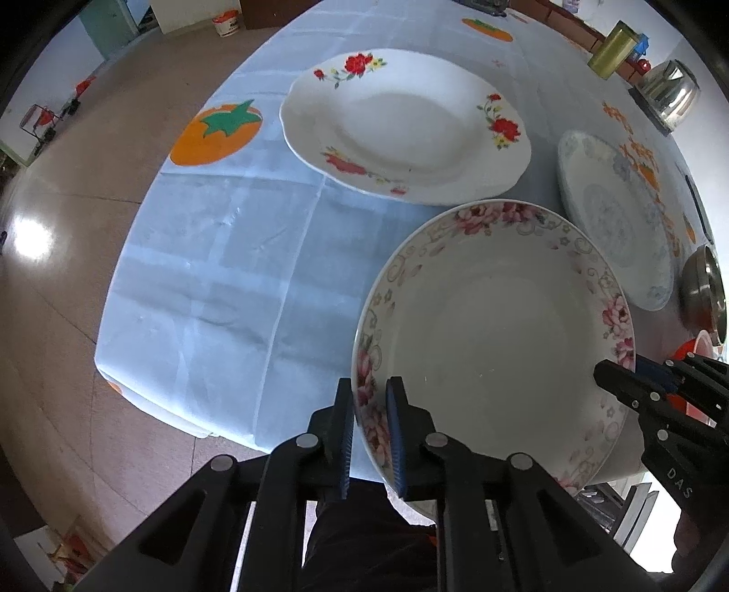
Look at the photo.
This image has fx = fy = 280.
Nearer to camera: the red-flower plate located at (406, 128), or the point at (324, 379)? point at (324, 379)
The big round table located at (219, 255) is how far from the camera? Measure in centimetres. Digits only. 15.7
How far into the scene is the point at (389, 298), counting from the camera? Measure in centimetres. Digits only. 12.8
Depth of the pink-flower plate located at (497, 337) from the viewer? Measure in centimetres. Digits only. 14.4
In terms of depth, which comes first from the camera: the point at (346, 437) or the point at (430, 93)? point at (346, 437)
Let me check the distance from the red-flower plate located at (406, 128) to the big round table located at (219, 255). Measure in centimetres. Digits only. 16.3
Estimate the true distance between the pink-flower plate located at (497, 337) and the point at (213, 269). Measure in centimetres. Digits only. 17.4
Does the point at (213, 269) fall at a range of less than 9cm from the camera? No.
